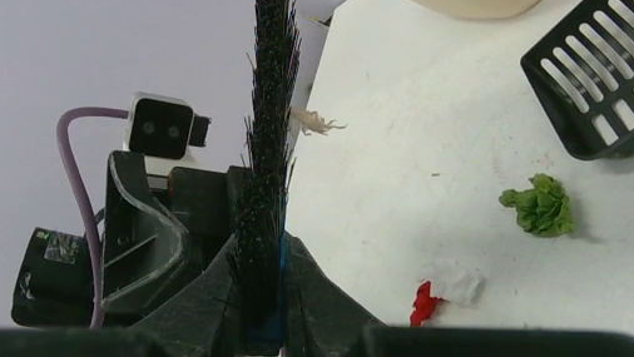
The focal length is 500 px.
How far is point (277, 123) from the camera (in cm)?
11.4
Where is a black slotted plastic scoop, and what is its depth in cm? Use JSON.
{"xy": [603, 70], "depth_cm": 35.1}
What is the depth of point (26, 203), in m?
0.747
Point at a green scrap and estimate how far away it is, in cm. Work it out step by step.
Position in the image: (543, 206)
Edge pixels: (517, 222), (568, 195)
Apparent span = √((568 − 517)² + (222 − 195)²) = 58 px
Actual span ≈ 4.0 cm
Distance = focal length × actual span ÷ apparent span = 500 × 4.0 ÷ 58 = 34.5 cm
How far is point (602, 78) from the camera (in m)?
0.352
